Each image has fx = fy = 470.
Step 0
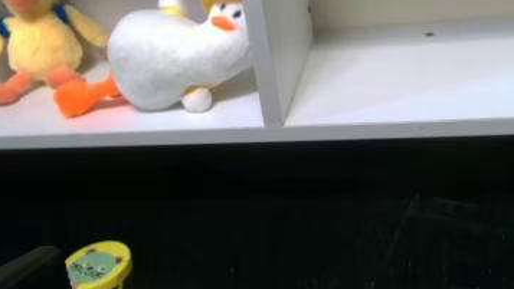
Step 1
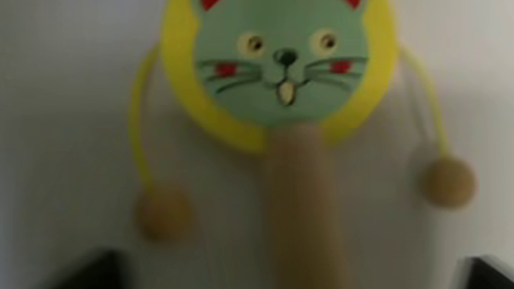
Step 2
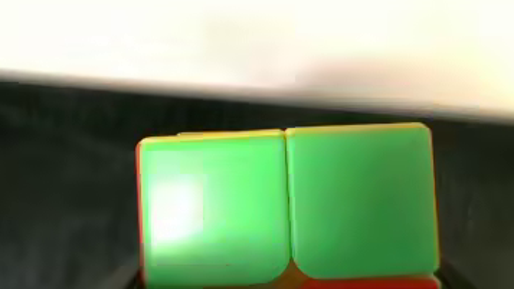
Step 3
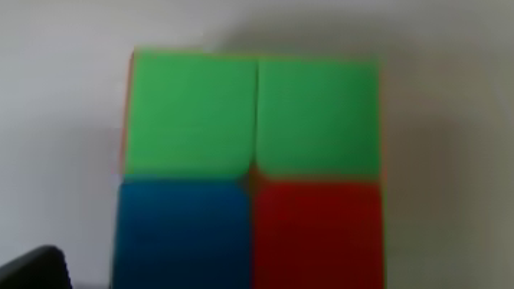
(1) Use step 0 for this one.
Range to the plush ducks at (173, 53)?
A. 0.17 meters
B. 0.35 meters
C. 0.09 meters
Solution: B.
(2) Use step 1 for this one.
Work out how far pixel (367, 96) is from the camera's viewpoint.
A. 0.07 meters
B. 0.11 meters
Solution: B.
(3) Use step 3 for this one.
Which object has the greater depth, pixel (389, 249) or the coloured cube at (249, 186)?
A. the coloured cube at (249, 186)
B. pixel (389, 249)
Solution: B.
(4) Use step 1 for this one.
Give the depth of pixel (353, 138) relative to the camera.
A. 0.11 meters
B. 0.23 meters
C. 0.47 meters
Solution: A.
